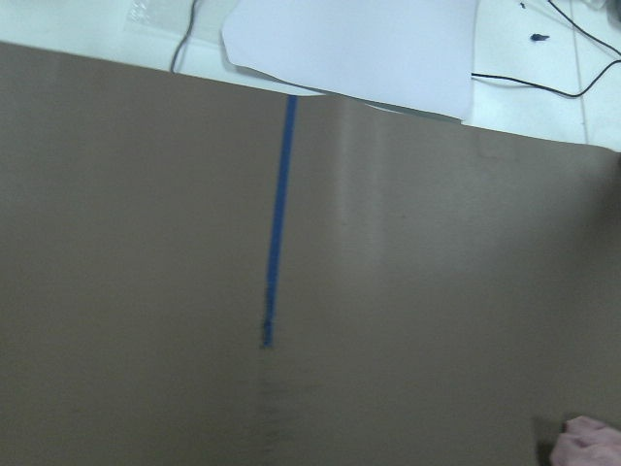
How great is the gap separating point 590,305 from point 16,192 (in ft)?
1.793

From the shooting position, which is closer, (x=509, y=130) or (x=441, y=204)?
(x=441, y=204)

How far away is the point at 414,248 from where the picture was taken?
0.433 metres

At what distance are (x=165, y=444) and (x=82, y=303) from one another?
135 mm

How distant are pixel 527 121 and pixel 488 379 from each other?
0.385 m

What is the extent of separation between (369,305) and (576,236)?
0.758ft

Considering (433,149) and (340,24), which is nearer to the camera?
(433,149)

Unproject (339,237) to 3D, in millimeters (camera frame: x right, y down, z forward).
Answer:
(27, 2, 427)

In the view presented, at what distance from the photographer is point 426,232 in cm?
44.0

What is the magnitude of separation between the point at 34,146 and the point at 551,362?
0.518 m

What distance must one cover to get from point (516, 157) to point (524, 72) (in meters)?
0.245

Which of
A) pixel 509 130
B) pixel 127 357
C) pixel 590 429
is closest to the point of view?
pixel 127 357

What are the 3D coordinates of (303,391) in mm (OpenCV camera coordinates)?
(-7, 132, 381)

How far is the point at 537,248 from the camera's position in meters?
0.449

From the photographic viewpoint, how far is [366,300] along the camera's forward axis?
1.351ft

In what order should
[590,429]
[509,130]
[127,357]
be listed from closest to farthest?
1. [127,357]
2. [590,429]
3. [509,130]

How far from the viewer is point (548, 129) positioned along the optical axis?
0.621 metres

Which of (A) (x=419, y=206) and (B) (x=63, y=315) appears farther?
(A) (x=419, y=206)

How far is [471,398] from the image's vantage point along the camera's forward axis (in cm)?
39.6

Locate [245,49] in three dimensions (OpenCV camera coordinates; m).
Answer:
(-0.087, -0.247, 0.598)

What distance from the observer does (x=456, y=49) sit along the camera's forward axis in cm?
64.2

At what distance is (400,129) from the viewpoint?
47.2 cm

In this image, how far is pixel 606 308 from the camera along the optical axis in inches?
17.22
